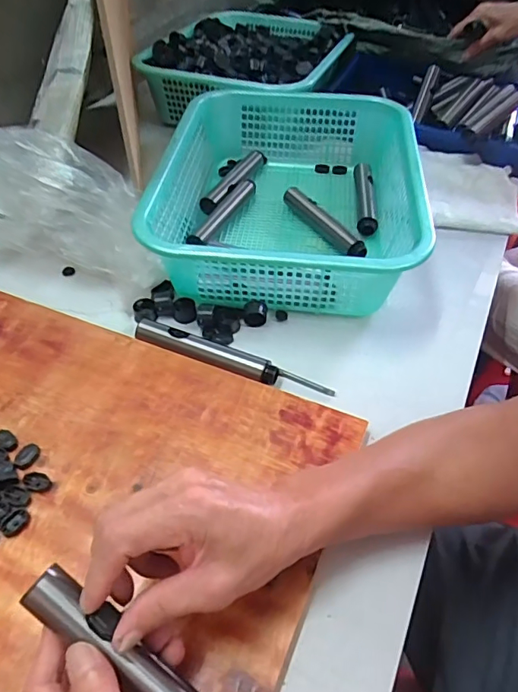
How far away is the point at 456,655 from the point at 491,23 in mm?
771

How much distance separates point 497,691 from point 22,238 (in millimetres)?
648

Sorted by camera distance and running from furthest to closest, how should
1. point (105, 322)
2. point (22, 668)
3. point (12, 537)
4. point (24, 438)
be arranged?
point (105, 322) → point (24, 438) → point (12, 537) → point (22, 668)

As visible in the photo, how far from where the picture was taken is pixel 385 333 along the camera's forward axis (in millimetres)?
530

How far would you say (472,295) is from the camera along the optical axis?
1.853ft

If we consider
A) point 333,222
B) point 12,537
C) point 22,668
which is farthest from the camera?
point 333,222

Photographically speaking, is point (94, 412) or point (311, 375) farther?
point (311, 375)

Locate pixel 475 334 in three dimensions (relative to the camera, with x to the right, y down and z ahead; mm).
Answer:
(223, -11, 512)

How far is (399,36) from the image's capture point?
2.441ft

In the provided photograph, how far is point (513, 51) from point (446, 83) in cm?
9.7

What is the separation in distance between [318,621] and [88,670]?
15.9 cm

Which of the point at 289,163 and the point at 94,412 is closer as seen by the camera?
the point at 94,412

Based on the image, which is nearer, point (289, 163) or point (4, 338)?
point (4, 338)

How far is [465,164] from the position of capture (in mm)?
696

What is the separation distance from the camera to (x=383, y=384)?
48.3 cm

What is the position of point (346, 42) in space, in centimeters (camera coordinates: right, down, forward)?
(13.5, -46.6, 76.0)

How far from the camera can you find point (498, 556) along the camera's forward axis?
0.485 metres

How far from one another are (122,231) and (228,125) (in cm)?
26.9

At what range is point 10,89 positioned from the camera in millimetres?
713

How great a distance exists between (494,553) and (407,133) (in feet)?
1.609

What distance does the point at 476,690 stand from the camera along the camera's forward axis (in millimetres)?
447

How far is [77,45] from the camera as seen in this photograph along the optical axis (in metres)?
0.595

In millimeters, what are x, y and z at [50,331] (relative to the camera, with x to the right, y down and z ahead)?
(-215, -14, 510)
